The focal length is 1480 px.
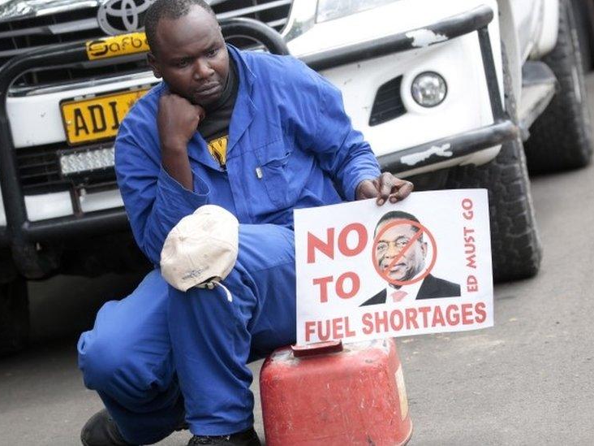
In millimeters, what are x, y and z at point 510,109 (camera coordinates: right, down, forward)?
(761, -406, 5269)

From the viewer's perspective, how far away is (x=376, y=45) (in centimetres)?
489

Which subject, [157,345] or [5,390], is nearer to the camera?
[157,345]

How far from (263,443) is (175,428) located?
302 mm

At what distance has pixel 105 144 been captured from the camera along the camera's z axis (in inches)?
193

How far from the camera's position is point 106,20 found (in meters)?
4.89

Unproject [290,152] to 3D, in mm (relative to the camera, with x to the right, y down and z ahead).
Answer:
(-16, -187, 3915)

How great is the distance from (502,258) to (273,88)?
1.81 meters

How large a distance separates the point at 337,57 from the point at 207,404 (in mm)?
1665

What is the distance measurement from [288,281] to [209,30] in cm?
67

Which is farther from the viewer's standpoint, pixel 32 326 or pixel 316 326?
pixel 32 326

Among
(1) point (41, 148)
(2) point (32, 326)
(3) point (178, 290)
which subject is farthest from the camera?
(2) point (32, 326)

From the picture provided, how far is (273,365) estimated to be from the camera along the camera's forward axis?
11.7ft

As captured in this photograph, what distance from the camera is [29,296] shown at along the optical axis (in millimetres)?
7203

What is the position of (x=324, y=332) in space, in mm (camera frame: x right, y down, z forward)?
(67, 269, 3630)

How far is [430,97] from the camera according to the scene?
5.03m

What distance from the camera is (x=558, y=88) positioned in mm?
6783

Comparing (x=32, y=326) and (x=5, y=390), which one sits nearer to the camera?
(x=5, y=390)

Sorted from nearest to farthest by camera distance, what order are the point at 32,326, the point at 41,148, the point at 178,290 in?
the point at 178,290, the point at 41,148, the point at 32,326

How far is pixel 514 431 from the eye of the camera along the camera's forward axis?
12.9 feet

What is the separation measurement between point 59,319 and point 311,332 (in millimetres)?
3032

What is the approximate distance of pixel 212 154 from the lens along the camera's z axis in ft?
12.6

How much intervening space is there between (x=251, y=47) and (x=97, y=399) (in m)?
1.29
